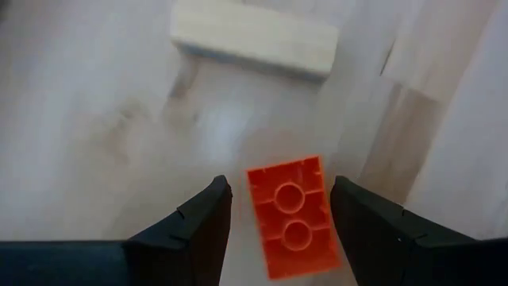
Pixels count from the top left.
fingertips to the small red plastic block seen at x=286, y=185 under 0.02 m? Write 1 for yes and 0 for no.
1
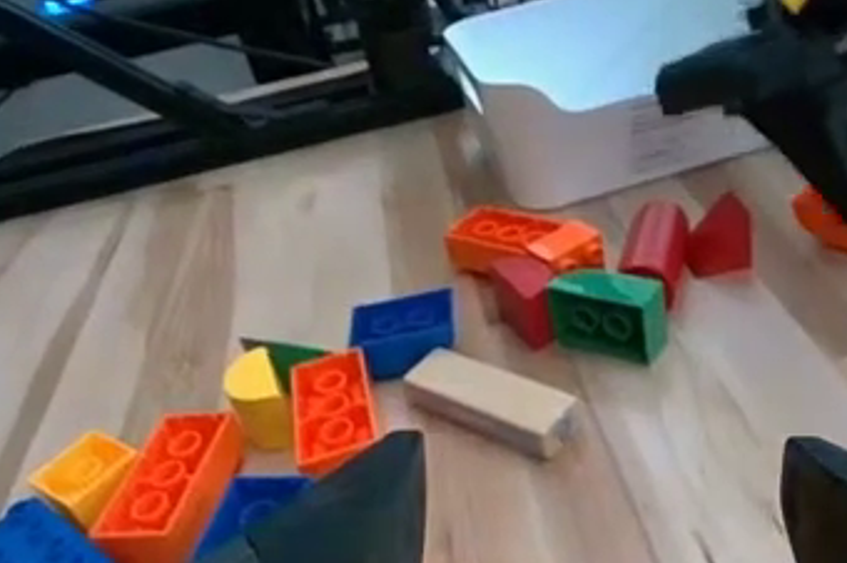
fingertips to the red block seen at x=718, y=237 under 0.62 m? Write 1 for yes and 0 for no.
1
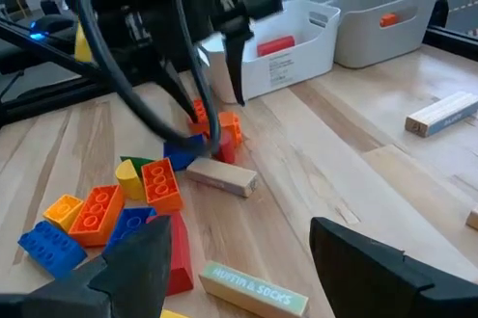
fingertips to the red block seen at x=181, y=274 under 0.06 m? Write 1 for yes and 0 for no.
0
